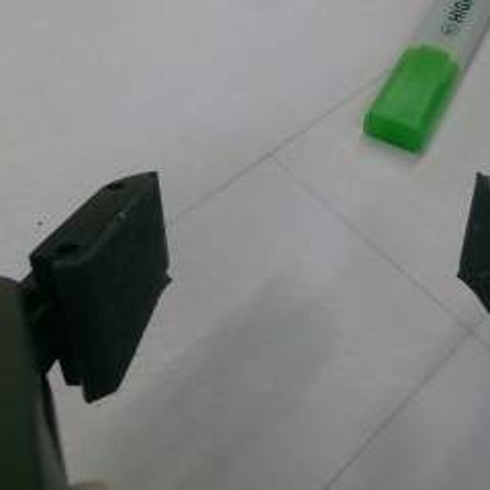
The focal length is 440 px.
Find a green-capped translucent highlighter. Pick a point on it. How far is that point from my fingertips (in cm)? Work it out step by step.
Where the fingertips would meet: pixel (305, 226), depth: about 10.8 cm
Green-capped translucent highlighter: pixel (407, 107), depth: about 16.3 cm
Forward = object depth - fingertip depth = 16.3 - 10.8 = 5.5 cm
Right of the fingertips: about 4.0 cm
Down from the fingertips: about -4.6 cm
Straight-line distance = sqrt(forward^2 + right^2 + down^2) = sqrt(5.5^2 + 4.0^2 + (-4.6)^2) = 8.2 cm
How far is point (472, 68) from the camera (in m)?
0.19
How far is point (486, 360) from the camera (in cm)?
12.7
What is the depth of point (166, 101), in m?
0.18
